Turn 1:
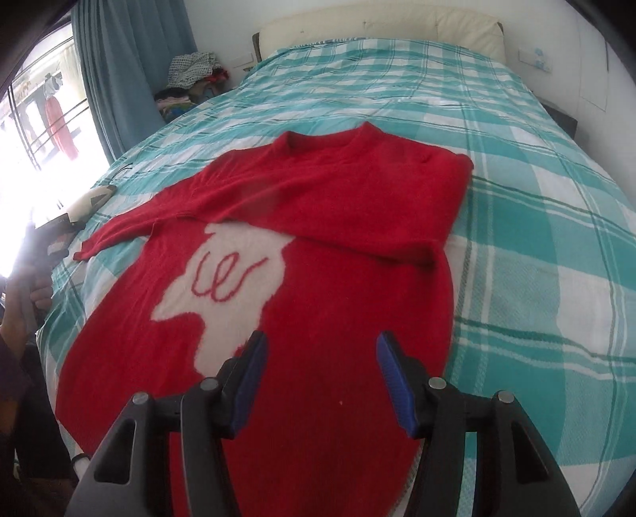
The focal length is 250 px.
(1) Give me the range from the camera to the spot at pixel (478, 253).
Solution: About 17.4 cm
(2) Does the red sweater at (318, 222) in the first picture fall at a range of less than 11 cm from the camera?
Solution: No
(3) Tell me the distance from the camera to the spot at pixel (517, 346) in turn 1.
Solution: About 12.2 cm
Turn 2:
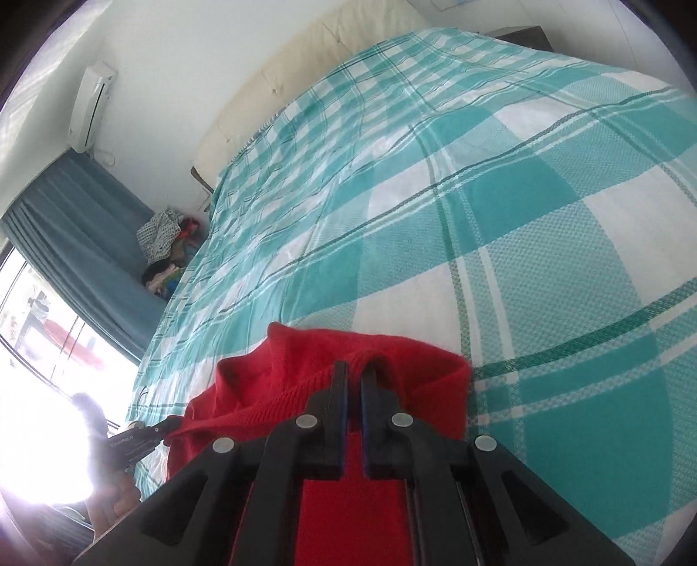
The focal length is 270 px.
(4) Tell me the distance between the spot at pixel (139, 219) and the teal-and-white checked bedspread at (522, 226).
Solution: About 273.8 cm
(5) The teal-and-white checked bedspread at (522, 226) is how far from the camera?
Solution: About 13.4 cm
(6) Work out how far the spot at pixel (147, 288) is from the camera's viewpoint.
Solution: About 165.1 cm
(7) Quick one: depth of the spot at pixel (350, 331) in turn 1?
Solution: About 15.0 cm
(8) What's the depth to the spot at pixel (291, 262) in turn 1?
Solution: About 19.7 cm
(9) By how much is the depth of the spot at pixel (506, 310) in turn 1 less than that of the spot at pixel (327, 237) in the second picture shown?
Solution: 16.4 cm
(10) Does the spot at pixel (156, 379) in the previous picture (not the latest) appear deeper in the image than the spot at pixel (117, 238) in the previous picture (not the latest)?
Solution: No
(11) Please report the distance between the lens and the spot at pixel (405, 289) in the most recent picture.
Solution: About 17.9 cm
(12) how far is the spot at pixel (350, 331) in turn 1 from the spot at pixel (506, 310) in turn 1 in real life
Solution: About 11.8 cm
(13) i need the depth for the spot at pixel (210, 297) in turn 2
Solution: About 58.6 cm
